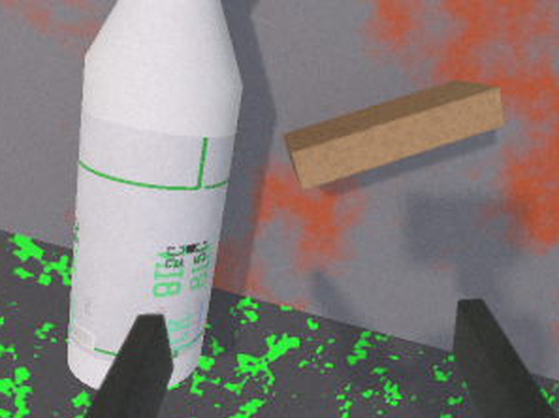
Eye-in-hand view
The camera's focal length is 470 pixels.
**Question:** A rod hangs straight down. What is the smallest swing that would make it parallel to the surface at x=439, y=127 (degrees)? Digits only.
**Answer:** 90

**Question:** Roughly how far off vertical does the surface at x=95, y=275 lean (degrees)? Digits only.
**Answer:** 58

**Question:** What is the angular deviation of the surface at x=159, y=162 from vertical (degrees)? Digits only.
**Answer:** 82

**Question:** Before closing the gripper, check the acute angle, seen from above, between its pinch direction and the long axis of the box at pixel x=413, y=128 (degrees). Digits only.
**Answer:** 14

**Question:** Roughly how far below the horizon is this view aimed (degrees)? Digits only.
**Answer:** 70

